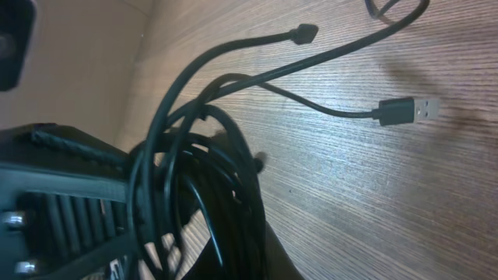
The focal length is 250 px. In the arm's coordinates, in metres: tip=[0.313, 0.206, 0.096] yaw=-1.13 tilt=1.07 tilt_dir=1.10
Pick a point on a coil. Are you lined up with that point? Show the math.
Coil: pixel (194, 167)
Spot straight below the gripper: (371, 231)
Gap right in the picture ≈ -0.007 m
Gap up in the picture ≈ 0.023 m
Picture right, in the arm's axes = (cos(yaw), sin(yaw)) = (cos(-1.13), sin(-1.13)) = (0.427, -0.904)
Picture up, in the arm's axes = (-sin(yaw), cos(yaw)) = (0.904, 0.427)
Move = gap right · picture right + gap up · picture up = -0.007 · (0.427, -0.904) + 0.023 · (0.904, 0.427) = (0.018, 0.016) m
Target = tip + move = (0.313, 0.206) + (0.018, 0.016) = (0.331, 0.222) m
Distance to move = √(0.018² + 0.016²) = 0.024 m
Lined up (within 0.02 m)? 0.024 ≥ 0.02, so no
